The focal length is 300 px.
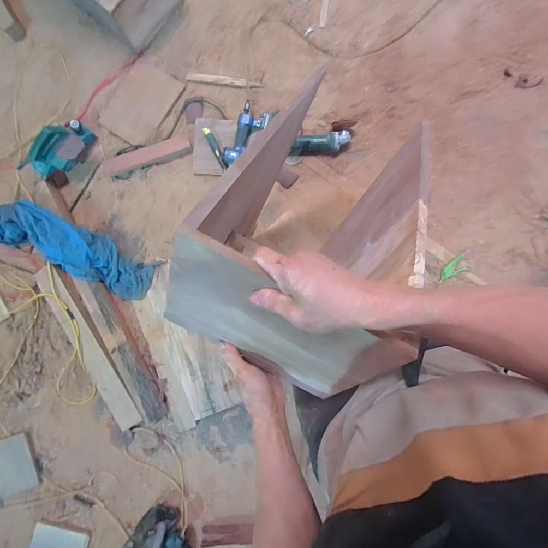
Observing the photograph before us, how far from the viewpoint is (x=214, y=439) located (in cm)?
129.0

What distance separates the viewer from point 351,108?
122.0 centimetres

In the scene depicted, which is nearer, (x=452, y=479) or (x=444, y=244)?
(x=452, y=479)

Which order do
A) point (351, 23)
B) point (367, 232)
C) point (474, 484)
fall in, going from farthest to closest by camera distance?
point (351, 23), point (367, 232), point (474, 484)

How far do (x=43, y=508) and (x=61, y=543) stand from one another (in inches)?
6.31

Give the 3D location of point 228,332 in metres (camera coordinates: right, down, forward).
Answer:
(-0.067, 0.086, 0.460)

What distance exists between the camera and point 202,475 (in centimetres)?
130.6

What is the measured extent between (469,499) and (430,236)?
1.254 metres

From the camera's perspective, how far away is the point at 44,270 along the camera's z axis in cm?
124.2

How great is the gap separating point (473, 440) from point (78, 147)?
57.75 inches

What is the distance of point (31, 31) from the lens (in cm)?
118.8

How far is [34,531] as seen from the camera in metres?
1.304

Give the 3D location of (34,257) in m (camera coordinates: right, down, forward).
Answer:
(-1.008, -0.074, 1.307)

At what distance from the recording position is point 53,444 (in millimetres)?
1325

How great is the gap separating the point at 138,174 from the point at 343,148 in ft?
2.809

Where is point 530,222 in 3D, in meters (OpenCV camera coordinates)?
(1.045, -0.212, 1.196)

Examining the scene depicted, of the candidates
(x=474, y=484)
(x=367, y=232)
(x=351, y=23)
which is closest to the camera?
(x=474, y=484)

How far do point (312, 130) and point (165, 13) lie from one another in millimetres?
731

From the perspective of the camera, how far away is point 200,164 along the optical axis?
126.2 cm

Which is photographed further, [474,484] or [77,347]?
[77,347]

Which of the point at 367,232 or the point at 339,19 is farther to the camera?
the point at 339,19

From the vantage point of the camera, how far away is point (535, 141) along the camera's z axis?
3.990 ft

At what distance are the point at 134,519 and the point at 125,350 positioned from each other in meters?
0.700
